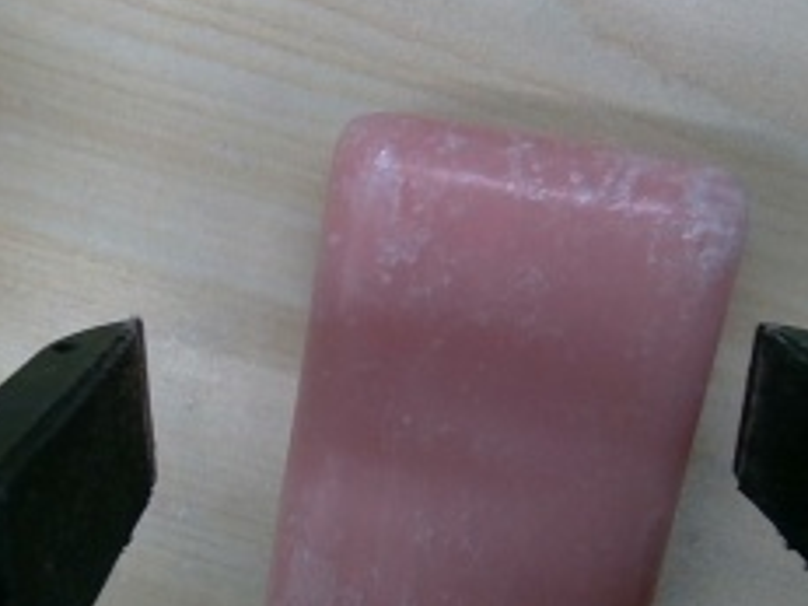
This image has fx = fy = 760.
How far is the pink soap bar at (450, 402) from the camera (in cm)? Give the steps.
Actual size ≈ 4.9 cm
Edge pixels: (302, 373), (686, 450)
Apparent size = √((686 - 302)² + (450 - 373)²) = 392 px
Depth = focal length × actual size / apparent size = 760 × 4.9 / 392 = 9.5 cm
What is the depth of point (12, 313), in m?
0.135
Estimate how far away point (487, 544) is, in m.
0.098
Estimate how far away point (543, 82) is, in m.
0.117
